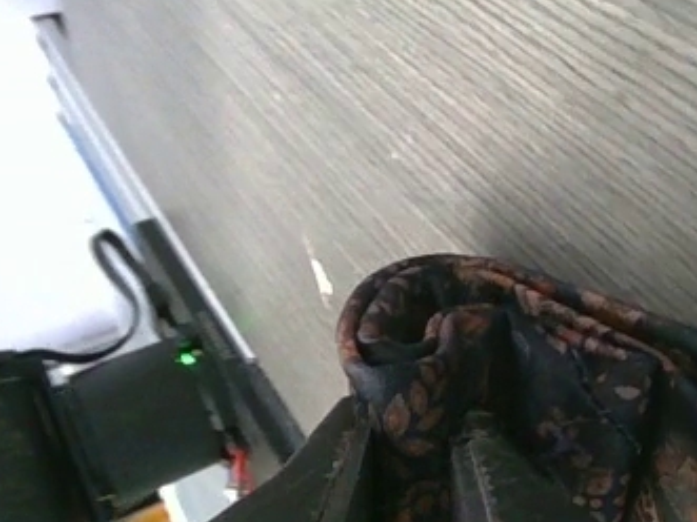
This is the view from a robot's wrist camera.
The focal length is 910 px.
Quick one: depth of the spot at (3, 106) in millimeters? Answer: 633 mm
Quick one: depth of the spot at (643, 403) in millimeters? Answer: 123 mm
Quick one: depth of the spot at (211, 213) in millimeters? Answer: 363 mm
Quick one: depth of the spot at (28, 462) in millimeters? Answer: 361 mm
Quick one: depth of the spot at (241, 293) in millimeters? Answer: 359 mm
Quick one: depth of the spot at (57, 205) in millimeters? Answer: 700 mm
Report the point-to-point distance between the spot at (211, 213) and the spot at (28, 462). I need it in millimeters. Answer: 120 mm
